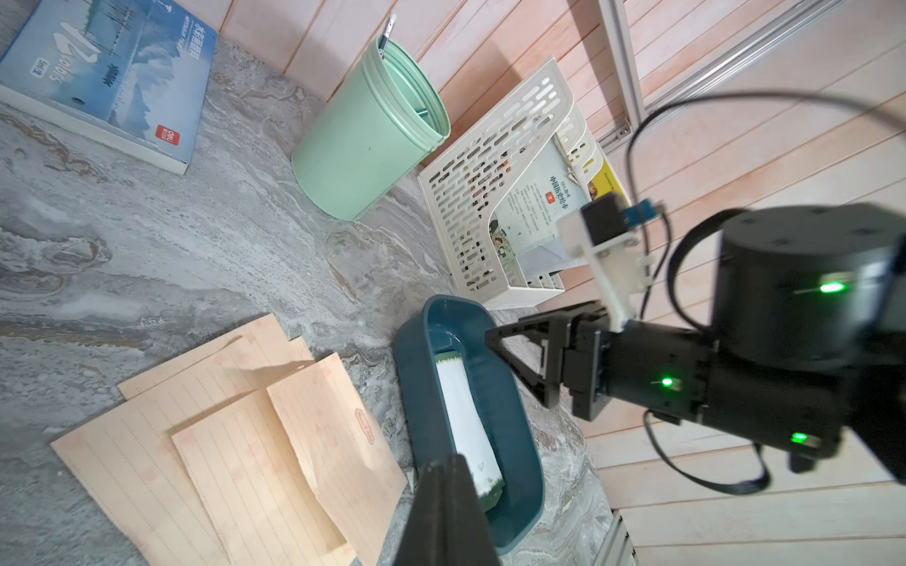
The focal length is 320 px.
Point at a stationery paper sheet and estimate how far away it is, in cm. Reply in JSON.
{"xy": [350, 468], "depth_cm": 25.2}
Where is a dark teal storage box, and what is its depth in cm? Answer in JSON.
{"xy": [451, 323], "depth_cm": 44.2}
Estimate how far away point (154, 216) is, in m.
0.24
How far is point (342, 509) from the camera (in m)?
0.24
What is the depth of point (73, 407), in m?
0.17
